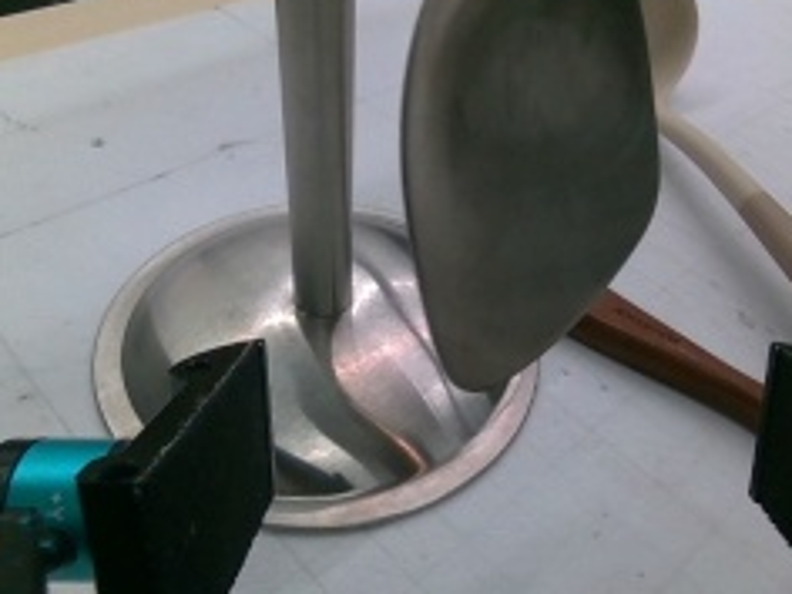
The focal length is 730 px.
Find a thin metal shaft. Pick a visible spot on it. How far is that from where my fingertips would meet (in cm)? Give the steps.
Where the fingertips would meet: at (505, 400), depth: about 11.4 cm
Thin metal shaft: at (330, 122), depth: about 18.8 cm
Forward = object depth - fingertip depth = 18.8 - 11.4 = 7.4 cm
Right of the fingertips: about -3.9 cm
Down from the fingertips: about -6.7 cm
Total distance = sqrt(forward^2 + right^2 + down^2) = sqrt(7.4^2 + (-3.9)^2 + (-6.7)^2) = 10.7 cm
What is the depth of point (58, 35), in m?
0.390
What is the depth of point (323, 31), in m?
0.170
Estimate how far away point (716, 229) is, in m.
0.321
